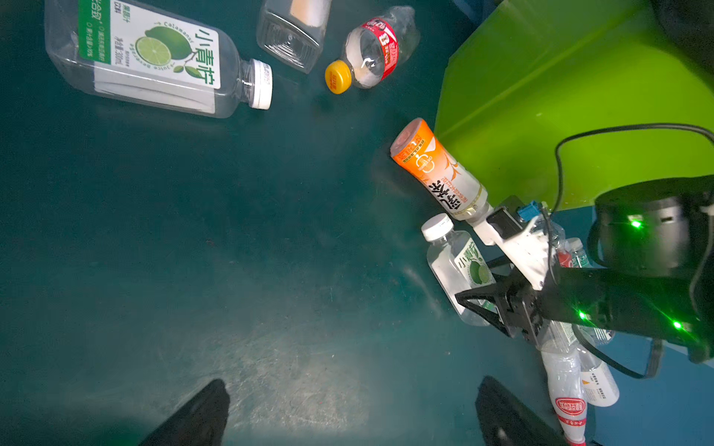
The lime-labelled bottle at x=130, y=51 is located 0.28 m from the end effector's fingertips.
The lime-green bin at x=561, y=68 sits 0.33 m from the gripper's fingertips.
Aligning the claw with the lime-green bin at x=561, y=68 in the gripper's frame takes 0.21 m right and 0.12 m up.
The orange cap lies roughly 0.30 m from the fingertips.
